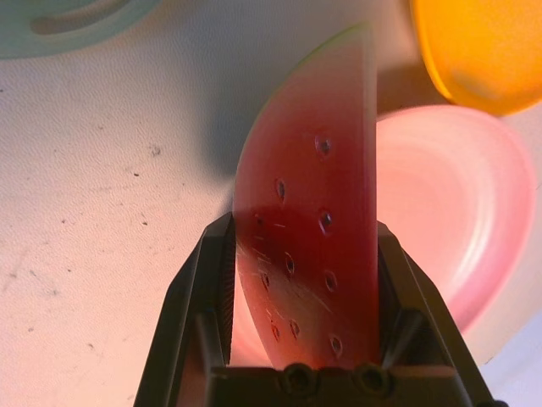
> Which is closer: the watermelon wedge @ [308, 194], the spot at [244, 273]?
The watermelon wedge @ [308, 194]
> From this vantage point, how far off is the spot at [221, 21]?
102 millimetres
> Please determine how far apart the watermelon wedge @ [308, 194] and the spot at [301, 274] are.
27 millimetres
> What's nearer the camera in this picture, the spot at [434, 359] or the spot at [301, 274]?
The spot at [434, 359]
